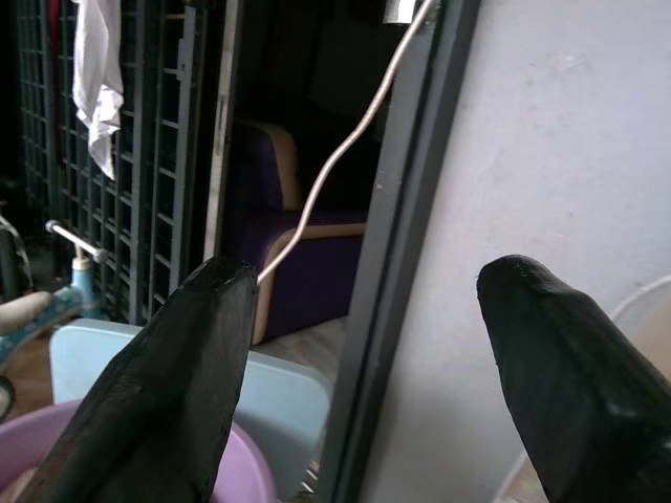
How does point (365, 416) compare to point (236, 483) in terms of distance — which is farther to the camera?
point (365, 416)

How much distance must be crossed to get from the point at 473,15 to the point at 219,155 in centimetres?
91.0

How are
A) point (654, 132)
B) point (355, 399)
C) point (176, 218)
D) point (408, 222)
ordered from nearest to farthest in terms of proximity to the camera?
1. point (654, 132)
2. point (408, 222)
3. point (355, 399)
4. point (176, 218)

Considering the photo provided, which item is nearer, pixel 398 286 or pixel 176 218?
pixel 398 286

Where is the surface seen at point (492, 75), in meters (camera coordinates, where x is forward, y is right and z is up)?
(0.605, 0.225, 0.246)

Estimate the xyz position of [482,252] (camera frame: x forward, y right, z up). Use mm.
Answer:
(657, 229, -7)

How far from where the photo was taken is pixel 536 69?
1.850 feet

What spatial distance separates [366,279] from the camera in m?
0.737

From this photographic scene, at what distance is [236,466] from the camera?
497 millimetres

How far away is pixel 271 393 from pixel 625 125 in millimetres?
547

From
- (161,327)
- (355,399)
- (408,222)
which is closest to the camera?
(161,327)

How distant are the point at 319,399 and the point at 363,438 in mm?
350

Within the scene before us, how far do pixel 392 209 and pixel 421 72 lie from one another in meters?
0.207

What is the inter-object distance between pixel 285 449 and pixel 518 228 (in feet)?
1.458

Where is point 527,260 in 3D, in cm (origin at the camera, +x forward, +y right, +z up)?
(9.5, 4.3, -0.3)

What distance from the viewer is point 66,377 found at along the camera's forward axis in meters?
0.571

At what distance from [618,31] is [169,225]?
49.71 inches

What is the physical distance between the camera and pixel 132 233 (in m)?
1.365

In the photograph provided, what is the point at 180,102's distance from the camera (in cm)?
112.8

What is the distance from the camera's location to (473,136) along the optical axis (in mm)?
638

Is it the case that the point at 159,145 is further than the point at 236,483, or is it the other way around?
the point at 159,145

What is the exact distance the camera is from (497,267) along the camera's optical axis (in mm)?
97

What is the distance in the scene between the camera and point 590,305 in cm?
7.3
